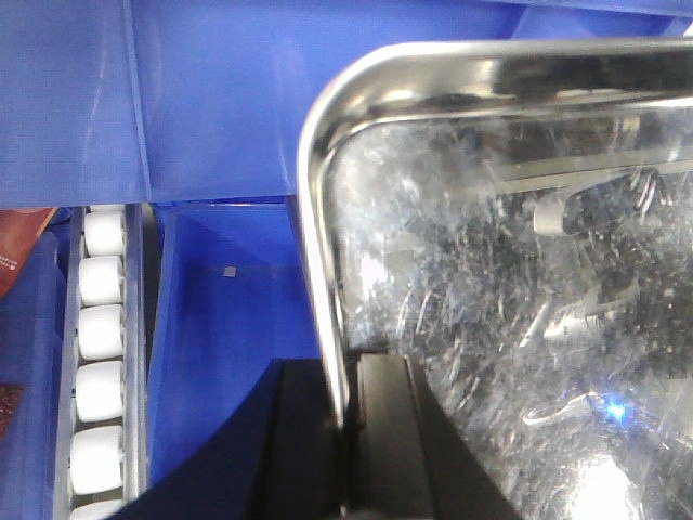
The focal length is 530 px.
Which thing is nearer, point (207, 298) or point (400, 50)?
point (400, 50)

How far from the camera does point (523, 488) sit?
15.5 centimetres

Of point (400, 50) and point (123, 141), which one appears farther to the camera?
point (123, 141)

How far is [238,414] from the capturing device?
0.093 metres

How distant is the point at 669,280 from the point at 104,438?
27.5cm

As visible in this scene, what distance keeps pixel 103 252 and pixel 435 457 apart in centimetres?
32.1

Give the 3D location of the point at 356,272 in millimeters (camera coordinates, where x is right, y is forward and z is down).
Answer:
(7, 142, 9)

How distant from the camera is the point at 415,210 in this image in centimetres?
15.1

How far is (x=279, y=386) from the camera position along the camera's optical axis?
10.3cm

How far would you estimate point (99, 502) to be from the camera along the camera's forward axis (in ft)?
0.945

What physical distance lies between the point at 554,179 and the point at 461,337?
0.057m

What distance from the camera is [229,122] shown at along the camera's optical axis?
0.996 ft

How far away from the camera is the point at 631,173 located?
0.167 metres

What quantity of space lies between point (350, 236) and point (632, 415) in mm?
103

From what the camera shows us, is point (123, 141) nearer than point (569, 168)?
No

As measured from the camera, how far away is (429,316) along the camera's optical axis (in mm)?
144

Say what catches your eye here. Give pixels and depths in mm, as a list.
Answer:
- silver tray (488,271): 148 mm

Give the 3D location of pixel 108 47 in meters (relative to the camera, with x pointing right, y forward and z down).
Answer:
(-0.101, 0.246, -0.086)
